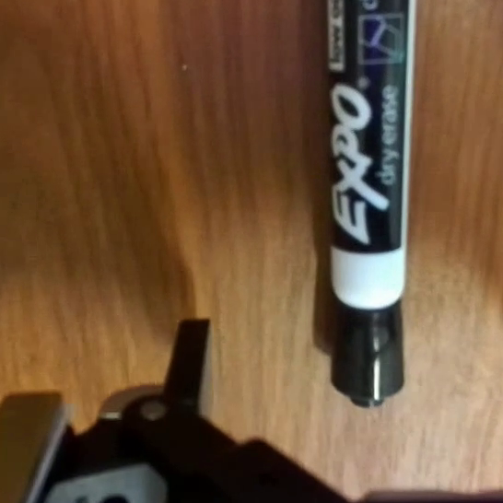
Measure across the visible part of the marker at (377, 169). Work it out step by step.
Real size ≈ 1.6 cm
Opposite edges: (333, 169), (408, 169)
Size in the image = 408 − 333 = 75 px
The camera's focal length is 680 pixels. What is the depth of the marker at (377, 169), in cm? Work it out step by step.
Depth = focal length × real size / size in the image = 680 × 1.6 / 75 = 14.5 cm
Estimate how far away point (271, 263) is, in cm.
16.6
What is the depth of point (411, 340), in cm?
17.5
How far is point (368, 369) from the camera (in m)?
0.159
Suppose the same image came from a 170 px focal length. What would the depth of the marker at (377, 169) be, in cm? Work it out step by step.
Depth = focal length × real size / size in the image = 170 × 1.6 / 75 = 3.6 cm
